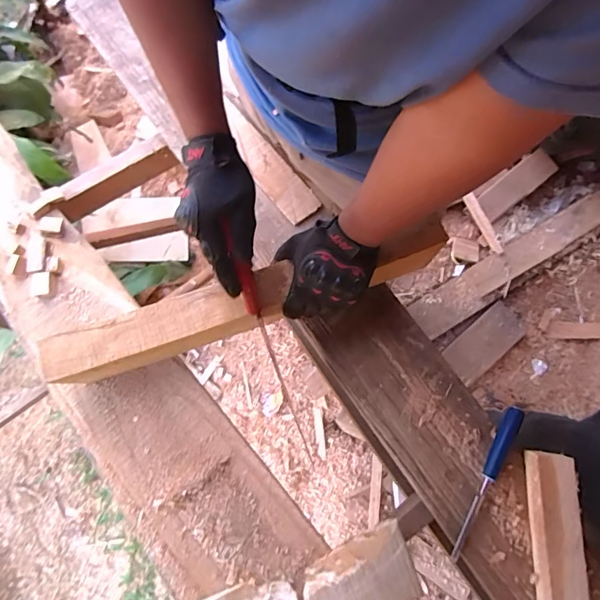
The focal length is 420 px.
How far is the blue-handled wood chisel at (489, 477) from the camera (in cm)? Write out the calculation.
Opposite edges: (517, 407), (451, 560)
Actual size ≈ 23.6 cm
Size in the image = √((517 - 451)² + (560 - 407)²) = 167 px
Depth = focal length · actual size / size in the image = 420 · 23.6 / 167 = 59.4 cm
